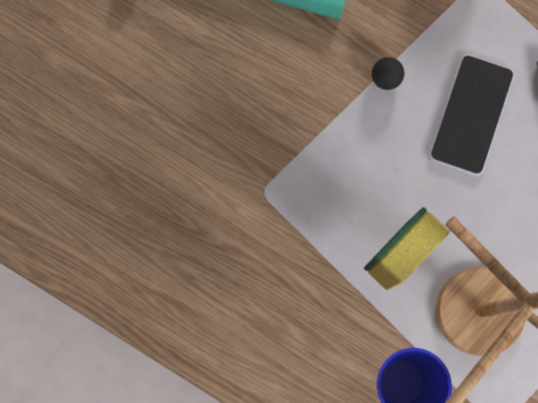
the ball at <387, 73> range from camera (m) = 1.05
the point at <472, 125> distance to camera (m) = 1.07
the sponge at <407, 249> z-depth (m) = 0.87
point-to-point distance the sponge at <407, 249>–the cup at <414, 378> (m) = 0.13
the point at <497, 328> camera depth (m) = 1.02
real distance the point at <497, 328> to the ball at <387, 73> (m) = 0.32
which nearer the cup at <414, 378> or the point at <501, 100> = cup at <414, 378>
distance from the point at <524, 100> to the phone at <472, 115> (m) = 0.07
